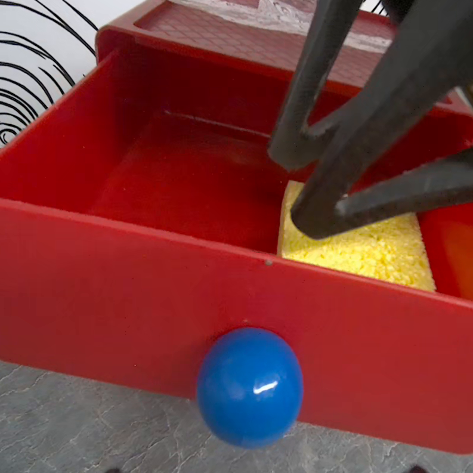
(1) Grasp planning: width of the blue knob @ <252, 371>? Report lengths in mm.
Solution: approximately 29 millimeters
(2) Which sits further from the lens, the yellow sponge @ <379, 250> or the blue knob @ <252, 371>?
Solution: the yellow sponge
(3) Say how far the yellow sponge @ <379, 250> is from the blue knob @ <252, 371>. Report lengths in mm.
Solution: approximately 91 millimeters
